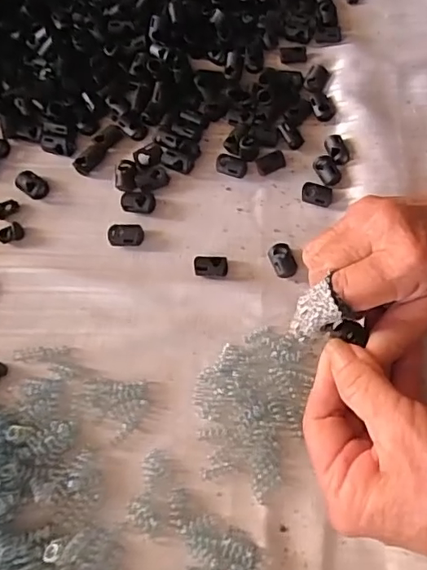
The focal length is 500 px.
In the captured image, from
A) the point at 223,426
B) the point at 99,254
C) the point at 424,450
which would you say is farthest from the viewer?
the point at 99,254

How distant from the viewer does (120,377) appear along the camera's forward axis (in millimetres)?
319

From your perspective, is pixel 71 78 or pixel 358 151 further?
pixel 71 78

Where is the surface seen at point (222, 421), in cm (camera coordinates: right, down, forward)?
(0.9, 6.9, 29.8)

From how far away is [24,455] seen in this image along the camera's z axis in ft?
1.013

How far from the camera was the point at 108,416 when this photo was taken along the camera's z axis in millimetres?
311

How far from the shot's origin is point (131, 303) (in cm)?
32.8

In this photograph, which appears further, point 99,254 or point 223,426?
point 99,254

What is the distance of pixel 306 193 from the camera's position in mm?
321

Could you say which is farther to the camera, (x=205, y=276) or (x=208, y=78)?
(x=208, y=78)

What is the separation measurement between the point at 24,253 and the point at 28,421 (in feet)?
0.330

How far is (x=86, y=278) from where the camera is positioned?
0.337 m

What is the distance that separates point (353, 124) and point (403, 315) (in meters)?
0.143

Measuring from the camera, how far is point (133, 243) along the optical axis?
1.092 feet

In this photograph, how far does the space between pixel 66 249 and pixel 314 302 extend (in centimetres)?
17.1

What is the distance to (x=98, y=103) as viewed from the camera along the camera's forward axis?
1.181ft

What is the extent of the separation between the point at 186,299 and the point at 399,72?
0.691 ft

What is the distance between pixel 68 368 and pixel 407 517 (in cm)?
19.8

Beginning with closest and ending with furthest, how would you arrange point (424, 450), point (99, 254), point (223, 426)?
point (424, 450)
point (223, 426)
point (99, 254)

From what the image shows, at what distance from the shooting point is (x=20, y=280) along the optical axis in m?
0.345

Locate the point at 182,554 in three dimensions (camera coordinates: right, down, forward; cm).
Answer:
(-1.0, 12.6, 28.8)

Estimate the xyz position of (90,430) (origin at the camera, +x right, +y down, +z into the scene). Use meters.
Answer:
(-0.060, 0.072, 0.312)

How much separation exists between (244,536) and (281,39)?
12.23 inches
